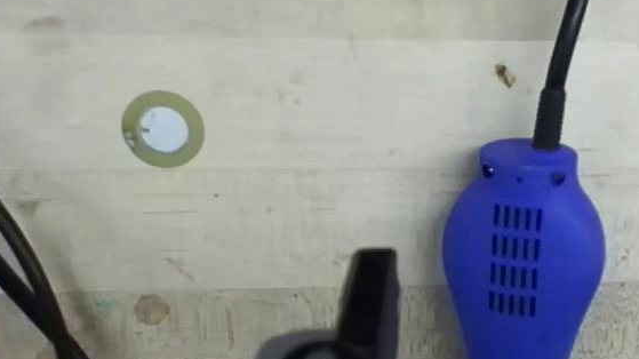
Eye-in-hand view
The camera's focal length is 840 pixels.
Give me the range from the camera to the spot at (x=519, y=262). [centimetres] Answer: 26.7
What distance is the spot at (x=424, y=30) from the camera at, in centimetres? Answer: 28.3
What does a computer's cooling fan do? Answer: It moves air past hot parts so that they don't overheat.
Distance of the spot at (x=60, y=122) from the lens, in centimetres? Answer: 30.2
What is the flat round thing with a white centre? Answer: It looks like a piezo disc, with a white circle on a brassy or olive-coloured round plate.
Is distance camera to the spot at (x=546, y=290) smaller than 50 cm? Return a boolean. Answer: true
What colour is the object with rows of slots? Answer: Bright blue.
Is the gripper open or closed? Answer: It's not clear, because only a blurry dark part that may belong to the gripper shows at the bottom edge.
